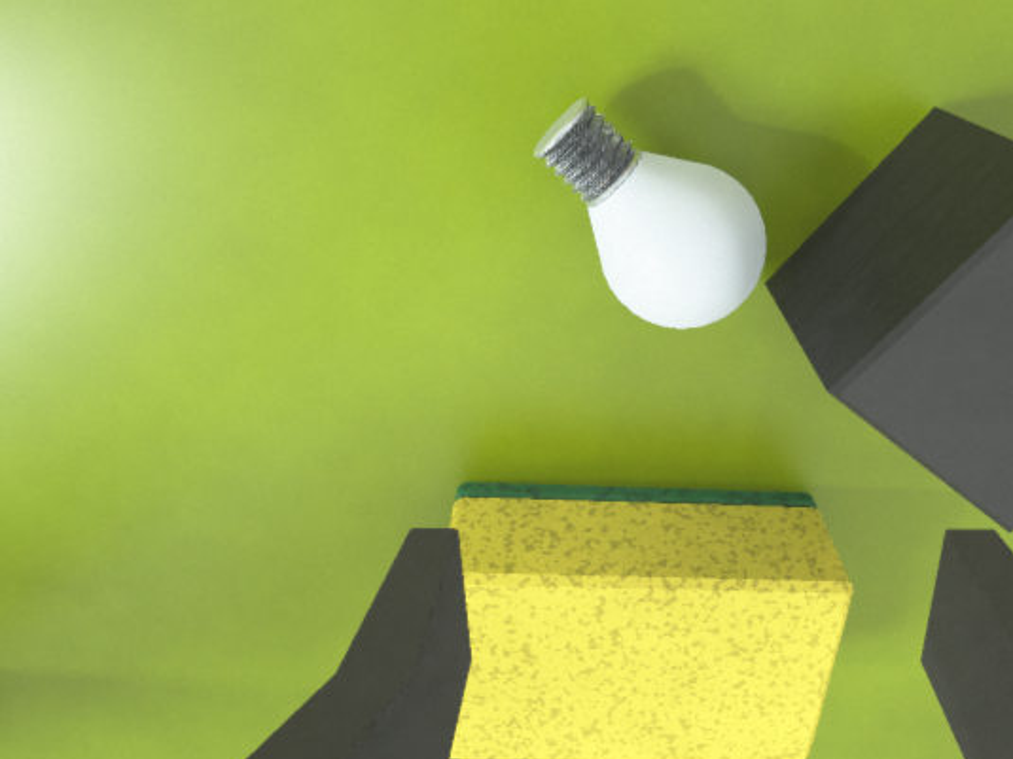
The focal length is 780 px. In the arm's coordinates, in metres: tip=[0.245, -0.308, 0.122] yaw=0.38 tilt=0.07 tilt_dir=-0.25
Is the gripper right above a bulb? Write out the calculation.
Bulb: pixel (659, 222)
Where the gripper would land: (636, 288)
Gap right in the image ≈ 0.003 m
Gap up in the image ≈ 0.028 m
Image right, in the arm's axes = (cos(yaw), sin(yaw)) = (cos(0.38), sin(0.38)) = (0.929, 0.371)
Image up, in the arm's axes = (-sin(yaw), cos(yaw)) = (-0.371, 0.929)
Move = gap right · image right + gap up · image up = 0.003 · (0.929, 0.371) + 0.028 · (-0.371, 0.929) = (-0.008, 0.027) m
Goal = tip + move = (0.245, -0.308) + (-0.008, 0.027) = (0.237, -0.281) m
Length of the move = √((-0.008)² + 0.027²) = 0.028 m
Lined up (within 0.02 m)? 0.028 ≥ 0.02, so no
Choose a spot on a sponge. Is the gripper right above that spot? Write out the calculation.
Sponge: pixel (644, 623)
Where the gripper would land: (636, 288)
Gap right in the image ≈ -0.001 m
Gap up in the image ≈ -0.077 m
Image right, in the arm's axes = (cos(yaw), sin(yaw)) = (cos(0.38), sin(0.38)) = (0.929, 0.371)
Image up, in the arm's axes = (-sin(yaw), cos(yaw)) = (-0.371, 0.929)
Move = gap right · image right + gap up · image up = -0.001 · (0.929, 0.371) + (-0.077) · (-0.371, 0.929) = (0.028, -0.072) m
Goal = tip + move = (0.245, -0.308) + (0.028, -0.072) = (0.273, -0.380) m
Length of the move = √(0.028² + (-0.072)²) = 0.077 m
Lined up (within 0.02 m)? 0.077 ≥ 0.02, so no
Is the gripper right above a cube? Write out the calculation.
Cube: pixel (991, 317)
Where the gripper would land: (636, 288)
Gap right in the image ≈ 0.062 m
Gap up in the image ≈ 0.017 m (as if seen from straight overhead; perspective puts the point's pixel below the landing spot)
Image right, in the arm's axes = (cos(yaw), sin(yaw)) = (cos(0.38), sin(0.38)) = (0.929, 0.371)
Image up, in the arm's axes = (-sin(yaw), cos(yaw)) = (-0.371, 0.929)
Move = gap right · image right + gap up · image up = 0.062 · (0.929, 0.371) + 0.017 · (-0.371, 0.929) = (0.051, 0.039) m
Goal = tip + move = (0.245, -0.308) + (0.051, 0.039) = (0.296, -0.269) m
Length of the move = √(0.051² + 0.039²) = 0.064 m
Lined up (within 0.02 m)? 0.064 ≥ 0.02, so no
